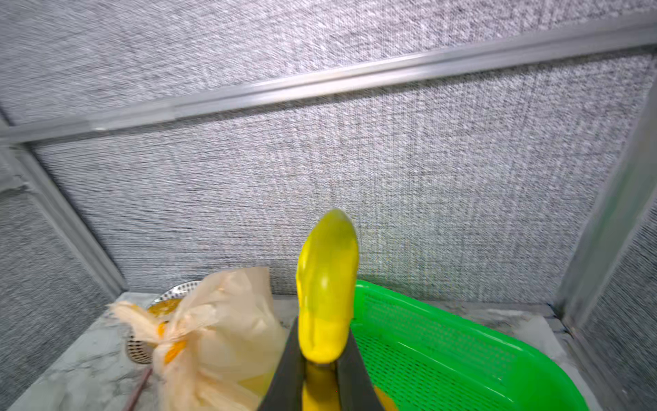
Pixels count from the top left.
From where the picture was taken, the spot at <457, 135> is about 38.8 cm away.
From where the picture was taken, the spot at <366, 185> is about 46.4 cm away.
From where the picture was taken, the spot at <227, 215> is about 56.3 cm away.
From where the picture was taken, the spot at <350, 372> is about 6.8 cm away.
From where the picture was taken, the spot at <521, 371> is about 35.8 cm away.
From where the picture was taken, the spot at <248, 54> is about 37.1 cm away.
